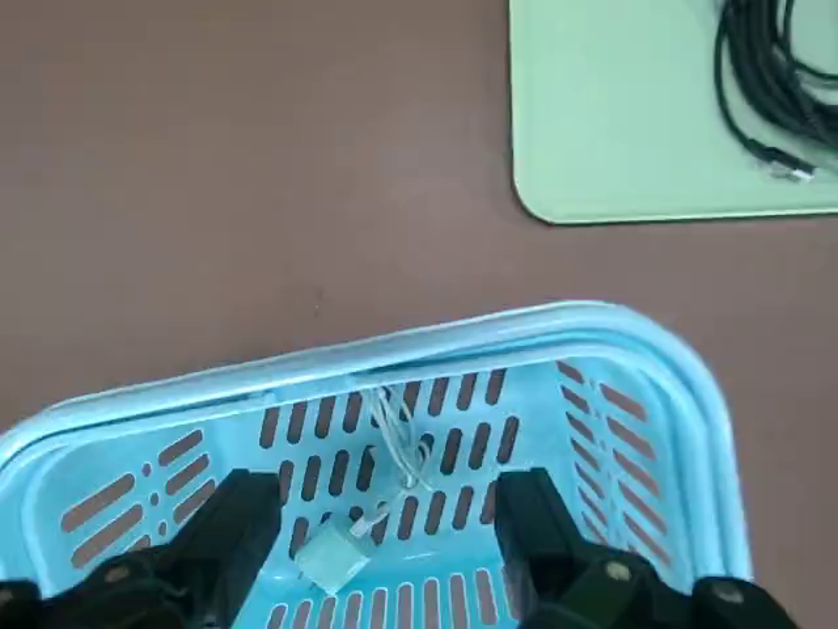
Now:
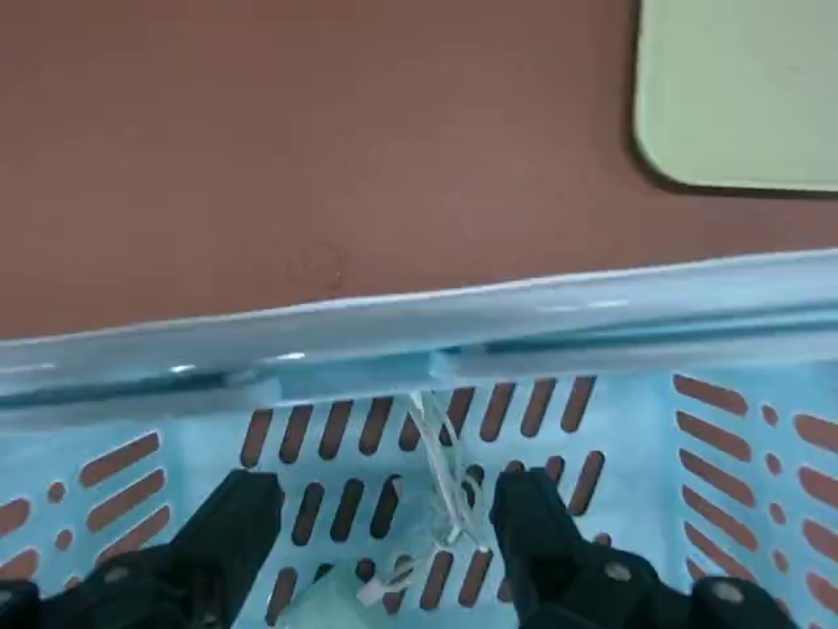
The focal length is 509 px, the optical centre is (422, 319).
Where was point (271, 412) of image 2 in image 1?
[278, 408]
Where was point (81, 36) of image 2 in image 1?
[120, 155]
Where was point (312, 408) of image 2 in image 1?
[307, 403]
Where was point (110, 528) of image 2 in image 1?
[179, 493]
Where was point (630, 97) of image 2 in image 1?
[512, 164]
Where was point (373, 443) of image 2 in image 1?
[353, 424]
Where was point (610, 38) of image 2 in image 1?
[494, 123]
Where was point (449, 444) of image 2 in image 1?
[406, 421]
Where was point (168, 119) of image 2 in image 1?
[185, 208]
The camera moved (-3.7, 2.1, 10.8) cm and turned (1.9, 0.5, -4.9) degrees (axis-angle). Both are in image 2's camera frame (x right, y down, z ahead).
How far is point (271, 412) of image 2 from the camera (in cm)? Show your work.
Same point in image 1: (278, 408)
Lens distortion: small
With the camera's turn undone = (278, 408) rotated by (-1.9, -0.5, 4.9) degrees = (264, 413)
Disparity in x = 264 - 271 = -7 px, too small to triangulate
Depth ≈ 27.5 cm
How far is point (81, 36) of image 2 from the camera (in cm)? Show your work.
Same point in image 1: (120, 155)
Lens distortion: small
With the camera's turn undone = (120, 155) rotated by (-1.9, -0.5, 4.9) degrees = (132, 148)
Disparity in y = 148 - 36 = 112 px
Pixels from centre = 148 - 319 = -171 px
Depth = (focal length * move down - pixels from centre * move ahead) / disparity = (509 * 2.1 - (-171) * 10.8) / 112 = (1068.9 - (-1846.8)) / 112 = 2915.7 / 112 = 26.0 cm
